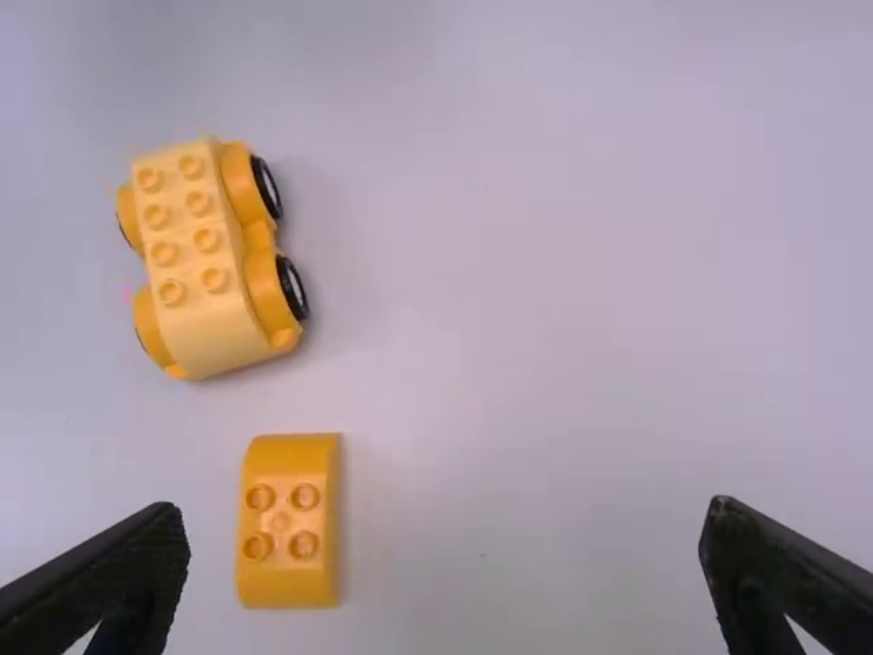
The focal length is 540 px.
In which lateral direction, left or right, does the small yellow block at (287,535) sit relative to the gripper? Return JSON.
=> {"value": "left"}
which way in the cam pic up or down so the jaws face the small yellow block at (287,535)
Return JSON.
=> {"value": "down"}
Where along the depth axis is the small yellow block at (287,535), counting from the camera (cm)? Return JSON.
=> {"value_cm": 18.1}
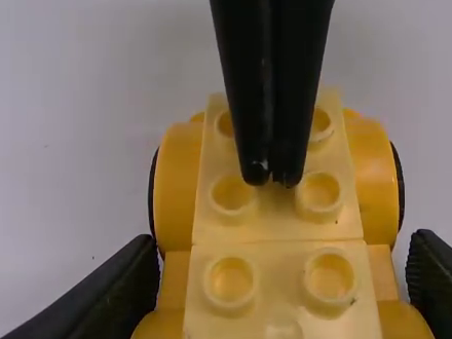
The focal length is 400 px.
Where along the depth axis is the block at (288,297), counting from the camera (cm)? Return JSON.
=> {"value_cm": 6.1}
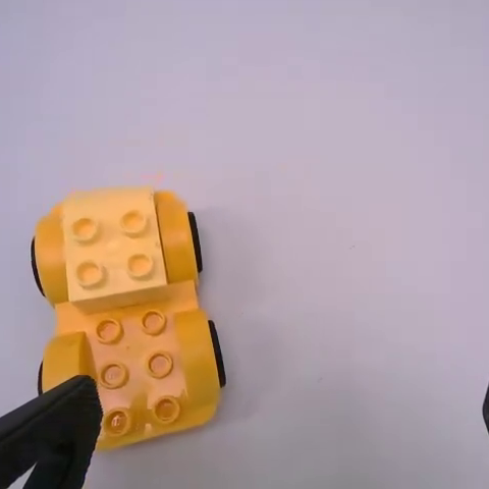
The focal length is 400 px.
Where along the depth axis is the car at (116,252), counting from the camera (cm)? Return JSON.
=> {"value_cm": 13.6}
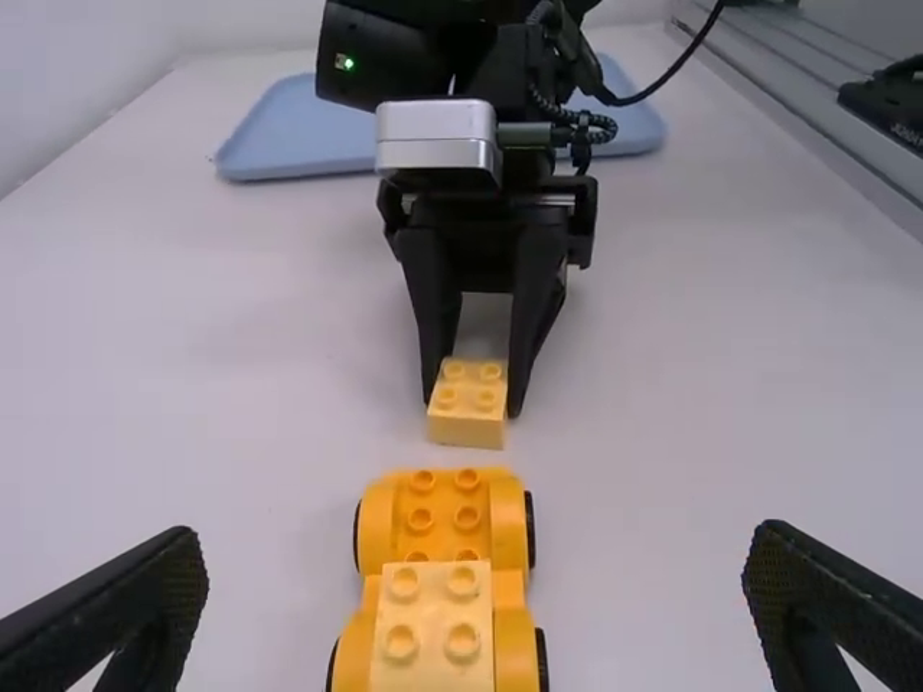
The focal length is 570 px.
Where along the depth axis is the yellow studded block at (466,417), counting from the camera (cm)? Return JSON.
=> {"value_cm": 23.3}
